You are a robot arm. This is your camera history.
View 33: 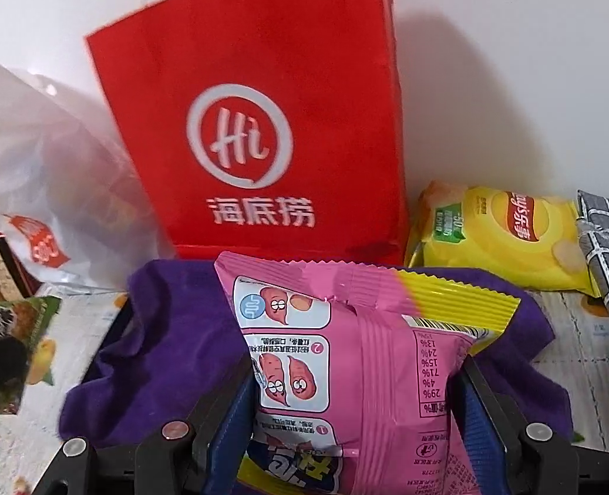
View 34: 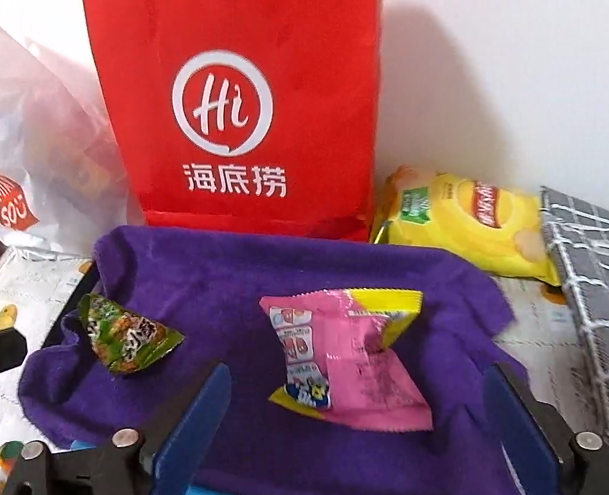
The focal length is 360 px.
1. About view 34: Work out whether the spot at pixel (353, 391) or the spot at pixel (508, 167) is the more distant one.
the spot at pixel (508, 167)
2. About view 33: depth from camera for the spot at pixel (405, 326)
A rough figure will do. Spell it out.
ten centimetres
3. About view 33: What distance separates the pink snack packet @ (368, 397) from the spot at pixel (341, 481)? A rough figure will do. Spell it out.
three centimetres
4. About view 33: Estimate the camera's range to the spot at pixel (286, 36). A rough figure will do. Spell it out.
nineteen centimetres
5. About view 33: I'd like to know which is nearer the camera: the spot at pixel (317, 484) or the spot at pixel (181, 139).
the spot at pixel (317, 484)
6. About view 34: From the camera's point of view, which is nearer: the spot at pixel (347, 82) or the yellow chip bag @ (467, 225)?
the spot at pixel (347, 82)
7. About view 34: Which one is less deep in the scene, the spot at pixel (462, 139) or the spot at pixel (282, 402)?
the spot at pixel (282, 402)
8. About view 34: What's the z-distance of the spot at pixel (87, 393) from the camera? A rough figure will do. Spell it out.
twenty-four centimetres
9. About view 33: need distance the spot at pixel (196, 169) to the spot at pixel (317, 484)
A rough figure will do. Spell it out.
twenty-five centimetres
